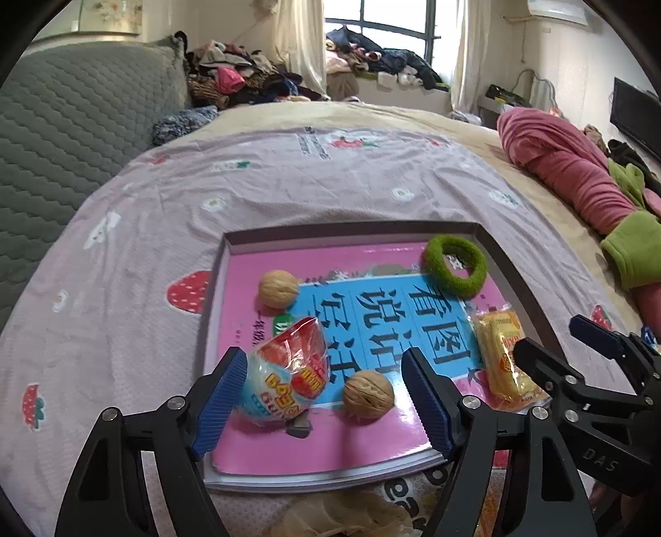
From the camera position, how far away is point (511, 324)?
177 millimetres

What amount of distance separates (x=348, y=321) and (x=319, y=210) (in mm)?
152

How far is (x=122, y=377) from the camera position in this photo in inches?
6.20

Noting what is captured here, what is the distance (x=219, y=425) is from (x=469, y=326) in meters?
0.22

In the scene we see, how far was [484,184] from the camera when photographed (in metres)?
0.42

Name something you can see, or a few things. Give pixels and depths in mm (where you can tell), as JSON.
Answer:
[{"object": "wrapped toy egg", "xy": [289, 378], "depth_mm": 133}, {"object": "green fuzzy ring", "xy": [455, 265]}, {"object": "shallow grey tray", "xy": [355, 230], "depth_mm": 268}, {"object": "lilac strawberry-print bedspread", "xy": [289, 178], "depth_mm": 373}, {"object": "yellow snack packet", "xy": [502, 364], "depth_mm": 157}]

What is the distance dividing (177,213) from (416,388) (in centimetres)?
36.3

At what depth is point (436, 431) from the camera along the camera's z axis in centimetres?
7.0

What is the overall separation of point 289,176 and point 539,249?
0.42 meters

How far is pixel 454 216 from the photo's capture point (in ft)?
1.05

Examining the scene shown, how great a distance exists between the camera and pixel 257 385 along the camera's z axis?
0.13 metres

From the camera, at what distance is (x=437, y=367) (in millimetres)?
184

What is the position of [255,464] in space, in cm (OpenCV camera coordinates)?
(-4.7, 12.1, 13.3)

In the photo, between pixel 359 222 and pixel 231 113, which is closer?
pixel 359 222

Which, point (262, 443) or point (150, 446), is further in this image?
point (262, 443)

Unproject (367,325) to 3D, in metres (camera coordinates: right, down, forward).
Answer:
(0.034, 0.036, 0.210)

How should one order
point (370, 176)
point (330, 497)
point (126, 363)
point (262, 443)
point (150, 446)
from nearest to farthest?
point (150, 446), point (330, 497), point (262, 443), point (126, 363), point (370, 176)

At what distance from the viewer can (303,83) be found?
162.7 cm
